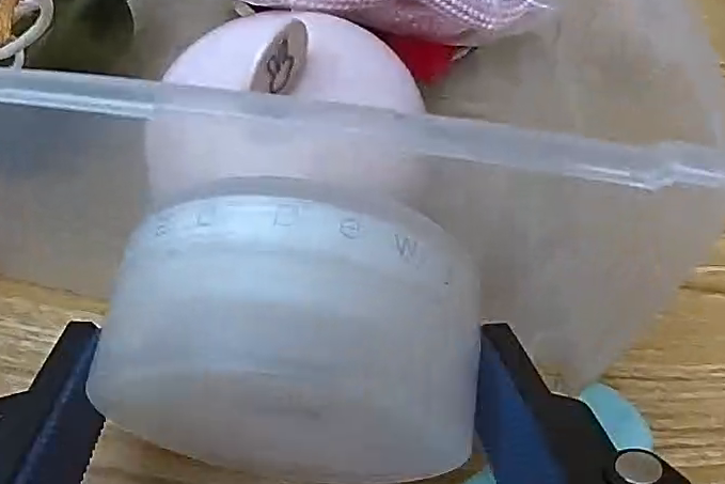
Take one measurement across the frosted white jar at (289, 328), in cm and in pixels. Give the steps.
True size ≈ 5.8 cm
Endpoints: (113, 292), (477, 368)
Size in pixels = √((477 - 113)² + (368 - 292)²) = 372 px
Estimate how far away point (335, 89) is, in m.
0.13
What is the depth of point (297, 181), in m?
0.09
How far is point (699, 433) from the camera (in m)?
0.12
